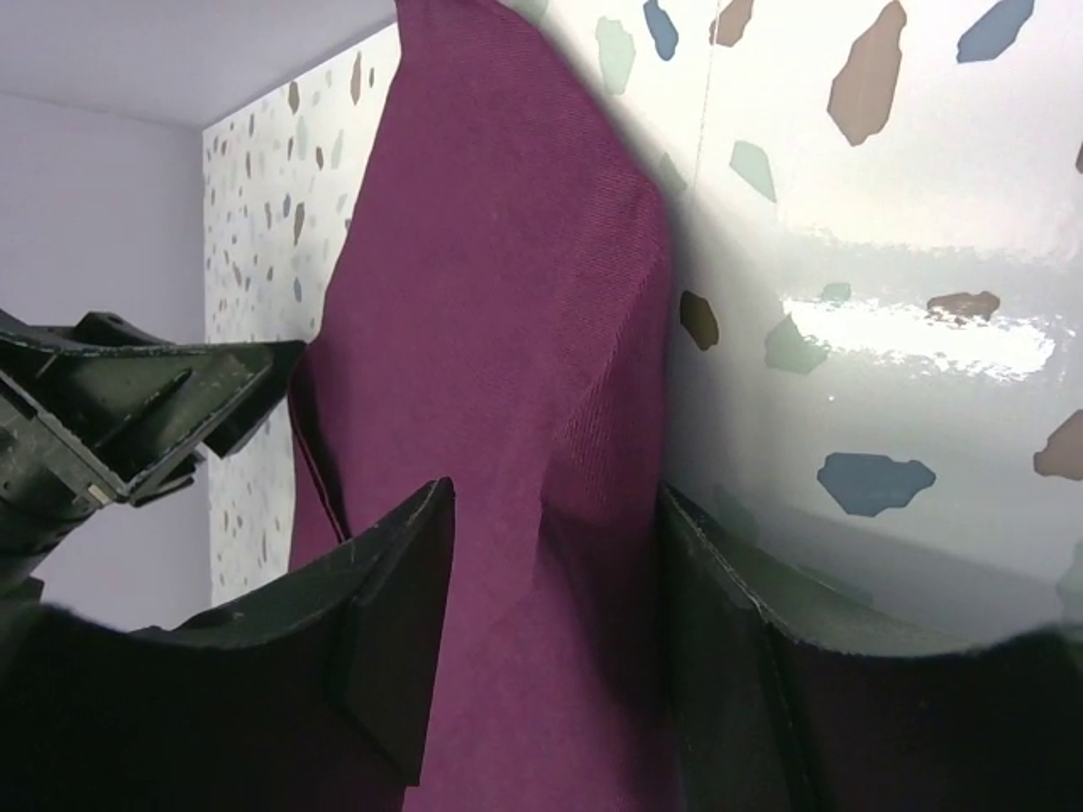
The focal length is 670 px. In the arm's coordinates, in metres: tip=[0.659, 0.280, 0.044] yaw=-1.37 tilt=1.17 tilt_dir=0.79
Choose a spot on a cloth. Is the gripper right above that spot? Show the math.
Cloth: at (486, 354)
Going straight down, the gripper lands at: (548, 496)
Offset right in the picture: about -0.055 m
Offset up in the picture: about 0.037 m
Picture right, in the arm's axes = (cos(yaw), sin(yaw)) = (cos(-1.37), sin(-1.37)) = (0.199, -0.980)
Picture up, in the arm's axes = (-sin(yaw), cos(yaw)) = (0.980, 0.199)
Move = offset right * picture right + offset up * picture up = -0.055 * (0.199, -0.980) + 0.037 * (0.980, 0.199) = (0.025, 0.061) m
New position = tip + move = (0.659, 0.280) + (0.025, 0.061) = (0.684, 0.341) m
Distance to move = sqrt(0.025^2 + 0.061^2) = 0.066 m
Lined up (within 0.02 m)? 0.066 >= 0.02, so no
